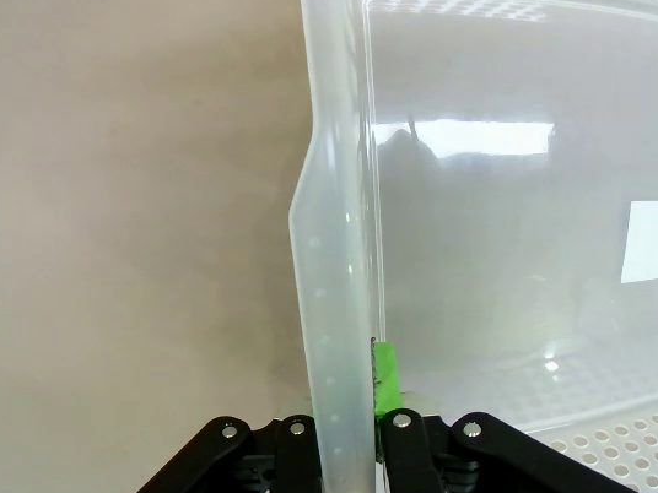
The camera sees the surface at (x=530, y=301) at a depth of 0.177m.
Along the camera's viewing axis, the surface at (x=657, y=195) is 0.167m out.
The extra depth of the surface at (x=258, y=266) over the surface at (x=367, y=30) is 0.030m.
From the lens, the surface at (x=367, y=444) is about 0.098m away.
The depth at the surface at (x=31, y=103) is 0.143m.
The depth at the surface at (x=408, y=61) is 0.143m.
